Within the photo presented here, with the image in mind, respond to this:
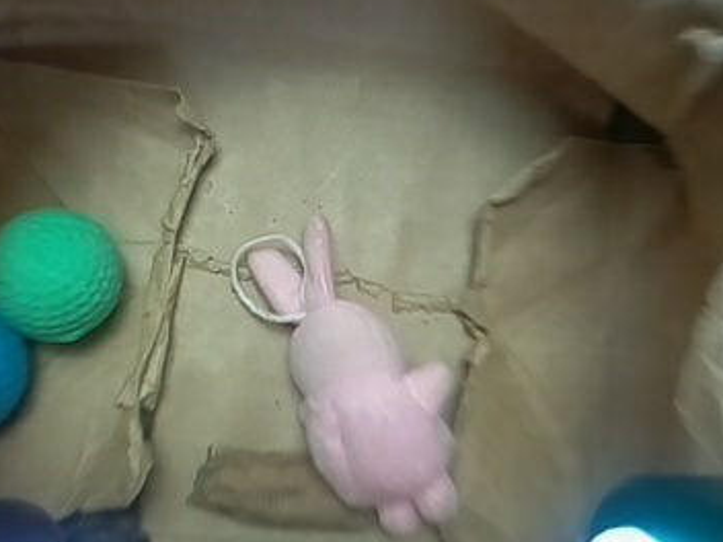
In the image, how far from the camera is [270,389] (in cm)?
22.9

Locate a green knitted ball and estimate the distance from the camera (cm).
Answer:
[54,278], 18.5 cm

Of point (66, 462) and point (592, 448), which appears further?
point (592, 448)

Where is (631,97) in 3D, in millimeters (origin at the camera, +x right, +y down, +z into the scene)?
(74, -47, 190)

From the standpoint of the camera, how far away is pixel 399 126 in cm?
24.4

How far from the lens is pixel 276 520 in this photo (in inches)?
8.50

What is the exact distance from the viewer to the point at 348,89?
9.50 inches

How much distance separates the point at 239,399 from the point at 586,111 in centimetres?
15.9

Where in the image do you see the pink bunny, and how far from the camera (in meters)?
(364,399), 0.202 meters

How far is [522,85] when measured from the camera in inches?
9.75

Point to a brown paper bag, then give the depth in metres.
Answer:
(360, 113), 0.242 metres

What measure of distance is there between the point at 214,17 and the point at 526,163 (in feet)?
0.392

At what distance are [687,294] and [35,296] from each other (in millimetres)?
207

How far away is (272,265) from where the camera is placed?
0.742ft

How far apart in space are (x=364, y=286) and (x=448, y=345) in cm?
3.6

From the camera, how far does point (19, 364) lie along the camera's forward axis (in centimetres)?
19.5

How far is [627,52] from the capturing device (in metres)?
0.175

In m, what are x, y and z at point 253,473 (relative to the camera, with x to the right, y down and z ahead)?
(-0.034, 0.065, 0.214)
